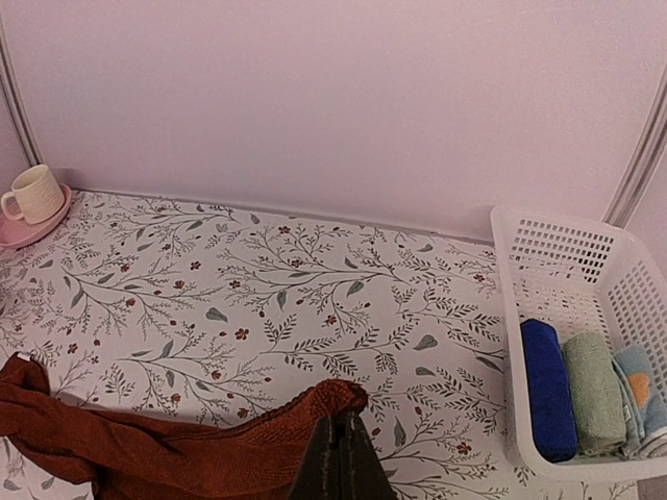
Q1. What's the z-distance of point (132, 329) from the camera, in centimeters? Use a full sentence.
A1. Point (132, 329) is at a depth of 39.2 centimeters.

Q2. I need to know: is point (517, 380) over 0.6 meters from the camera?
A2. nope

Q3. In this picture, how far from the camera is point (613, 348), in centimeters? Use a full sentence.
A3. The estimated depth of point (613, 348) from the camera is 37.0 centimeters.

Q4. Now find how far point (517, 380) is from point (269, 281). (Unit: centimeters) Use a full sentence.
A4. The direct distance between point (269, 281) and point (517, 380) works out to 32.5 centimeters.

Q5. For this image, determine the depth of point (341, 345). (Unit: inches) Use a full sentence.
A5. Measured from the camera, point (341, 345) is 15.5 inches away.

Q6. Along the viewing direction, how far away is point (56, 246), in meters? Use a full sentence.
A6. The estimated depth of point (56, 246) from the camera is 0.500 meters.

